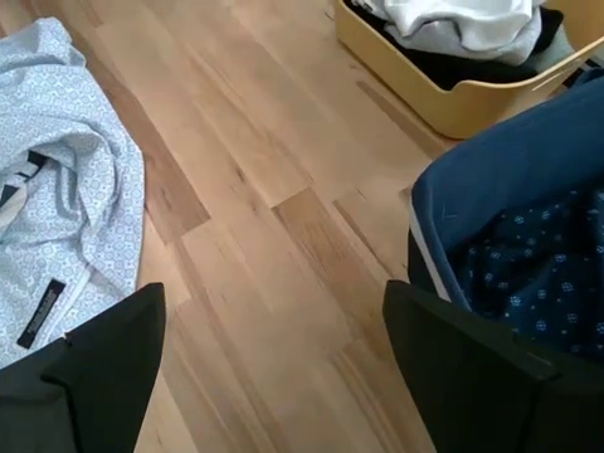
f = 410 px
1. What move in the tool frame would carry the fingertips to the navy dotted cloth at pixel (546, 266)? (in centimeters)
right 14.7; down 3.7; forward 9.6
